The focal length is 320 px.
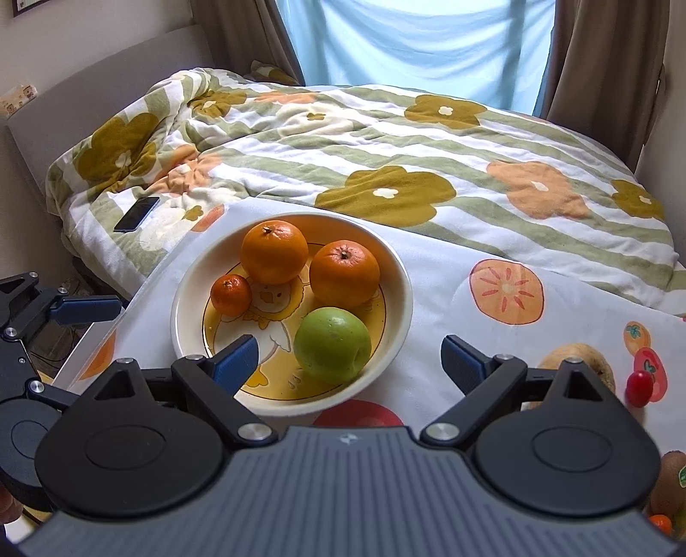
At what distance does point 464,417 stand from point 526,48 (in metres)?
1.562

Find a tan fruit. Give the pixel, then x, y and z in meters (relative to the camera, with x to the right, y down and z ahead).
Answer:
(596, 358), at (0.176, 0.067, 0.167)

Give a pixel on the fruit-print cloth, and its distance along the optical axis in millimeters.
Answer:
(493, 343), 246 millimeters

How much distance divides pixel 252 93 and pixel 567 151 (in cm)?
117.8

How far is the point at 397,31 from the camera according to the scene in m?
1.163

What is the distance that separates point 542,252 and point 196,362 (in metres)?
0.646

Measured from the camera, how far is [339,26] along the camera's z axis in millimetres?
1215

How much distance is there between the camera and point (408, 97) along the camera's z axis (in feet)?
3.467

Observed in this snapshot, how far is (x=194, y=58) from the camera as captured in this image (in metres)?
1.187

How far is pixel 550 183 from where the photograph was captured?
0.708 meters

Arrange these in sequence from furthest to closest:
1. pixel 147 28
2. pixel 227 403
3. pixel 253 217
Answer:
pixel 147 28
pixel 253 217
pixel 227 403

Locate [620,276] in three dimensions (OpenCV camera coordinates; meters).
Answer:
(0.573, 0.024, 0.485)

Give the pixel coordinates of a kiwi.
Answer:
(671, 484)

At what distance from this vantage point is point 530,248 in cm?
56.4

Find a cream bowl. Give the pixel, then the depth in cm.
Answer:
[399, 274], 25.7 cm

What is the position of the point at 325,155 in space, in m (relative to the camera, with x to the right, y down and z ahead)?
(-0.059, -0.296, 0.830)

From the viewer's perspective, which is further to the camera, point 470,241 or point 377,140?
point 377,140

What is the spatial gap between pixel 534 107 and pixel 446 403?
1.485 meters

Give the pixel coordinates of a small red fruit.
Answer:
(639, 388)

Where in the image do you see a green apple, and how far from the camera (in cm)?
(332, 345), 20.3 cm

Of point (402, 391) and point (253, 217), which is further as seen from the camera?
point (253, 217)

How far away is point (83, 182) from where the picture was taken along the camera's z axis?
684 millimetres

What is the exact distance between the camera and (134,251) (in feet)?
1.958
